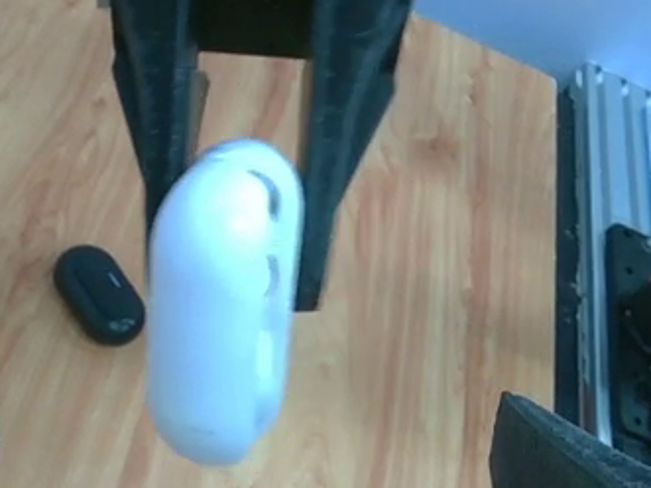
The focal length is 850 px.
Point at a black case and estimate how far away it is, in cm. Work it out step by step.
Pixel: (99, 294)
Edge pixels: (67, 249), (128, 340)
Apparent size = √((128 - 67)² + (340 - 249)²) = 110 px
Real size ≈ 6.5 cm
Depth = focal length × real size / apparent size = 850 × 6.5 / 110 = 50.2 cm
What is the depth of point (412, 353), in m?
0.576
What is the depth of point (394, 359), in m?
0.569
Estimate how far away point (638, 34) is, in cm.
80.6
